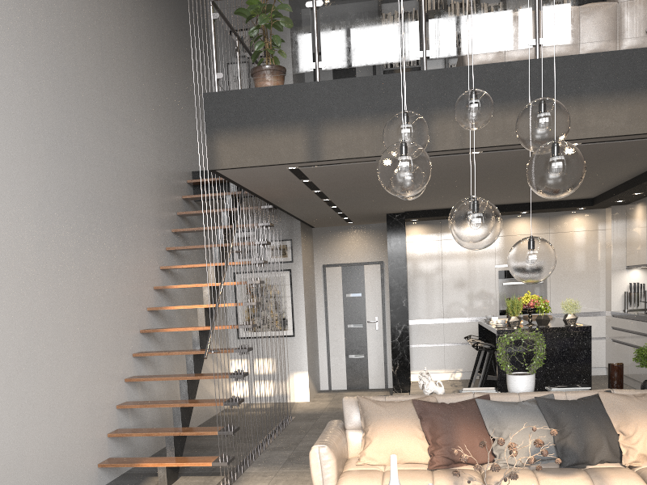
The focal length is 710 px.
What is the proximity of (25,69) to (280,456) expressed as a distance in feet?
13.2

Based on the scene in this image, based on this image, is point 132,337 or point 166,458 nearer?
point 166,458

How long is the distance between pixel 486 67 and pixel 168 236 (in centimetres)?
417

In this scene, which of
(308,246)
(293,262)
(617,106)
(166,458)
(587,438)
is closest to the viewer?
(587,438)

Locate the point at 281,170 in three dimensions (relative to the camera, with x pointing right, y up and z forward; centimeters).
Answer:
(-36, 59, 618)

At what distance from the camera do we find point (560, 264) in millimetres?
10104

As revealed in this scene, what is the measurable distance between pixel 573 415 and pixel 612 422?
0.28m

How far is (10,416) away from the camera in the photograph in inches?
186

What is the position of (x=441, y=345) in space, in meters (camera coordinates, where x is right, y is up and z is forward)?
(1.71, -1.49, 10.26)

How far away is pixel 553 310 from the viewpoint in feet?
33.0

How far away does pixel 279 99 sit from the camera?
5887 mm

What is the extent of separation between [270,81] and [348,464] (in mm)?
3246

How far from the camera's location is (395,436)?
4815mm

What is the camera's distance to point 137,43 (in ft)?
26.1

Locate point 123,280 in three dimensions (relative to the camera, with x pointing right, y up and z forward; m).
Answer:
(-1.95, -0.37, 6.90)

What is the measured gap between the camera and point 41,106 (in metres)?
5.73

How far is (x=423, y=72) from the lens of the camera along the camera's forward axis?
5.75 m

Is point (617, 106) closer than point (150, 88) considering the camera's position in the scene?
Yes

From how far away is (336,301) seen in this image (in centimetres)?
1153

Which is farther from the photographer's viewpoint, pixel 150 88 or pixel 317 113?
pixel 150 88

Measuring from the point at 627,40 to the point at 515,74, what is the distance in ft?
2.79

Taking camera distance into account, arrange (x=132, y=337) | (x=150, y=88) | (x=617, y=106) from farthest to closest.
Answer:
(x=150, y=88)
(x=132, y=337)
(x=617, y=106)

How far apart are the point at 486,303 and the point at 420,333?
1.01 m
